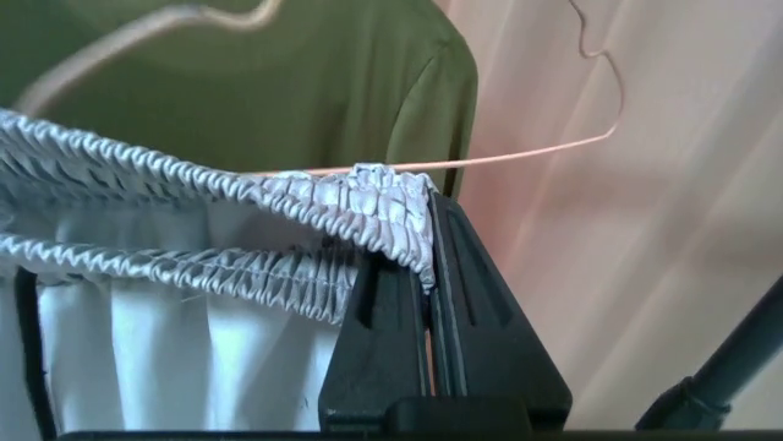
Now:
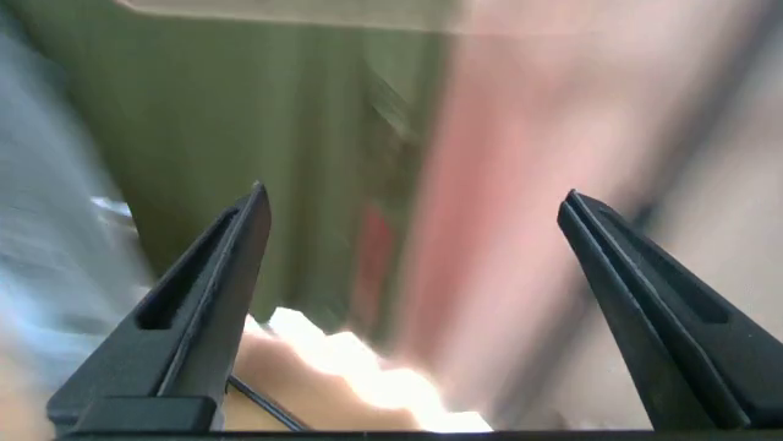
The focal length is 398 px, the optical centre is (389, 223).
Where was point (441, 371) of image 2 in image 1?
out of view
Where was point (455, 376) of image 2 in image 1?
out of view
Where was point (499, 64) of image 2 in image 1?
[502, 172]
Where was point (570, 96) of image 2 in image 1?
[578, 209]
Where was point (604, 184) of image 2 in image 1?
[616, 299]
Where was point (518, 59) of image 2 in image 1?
[521, 169]
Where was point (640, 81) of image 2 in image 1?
[652, 201]
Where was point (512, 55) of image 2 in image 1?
[515, 165]
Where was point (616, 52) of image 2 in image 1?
[625, 171]
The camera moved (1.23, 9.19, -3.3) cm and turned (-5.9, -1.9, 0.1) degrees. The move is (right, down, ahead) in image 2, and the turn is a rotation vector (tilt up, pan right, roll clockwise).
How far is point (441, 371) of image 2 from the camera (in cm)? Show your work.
Same point in image 1: out of view, so can't triangulate
Depth: about 83.1 cm
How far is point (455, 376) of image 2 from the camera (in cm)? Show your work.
Same point in image 1: out of view, so can't triangulate
Depth: about 81.8 cm
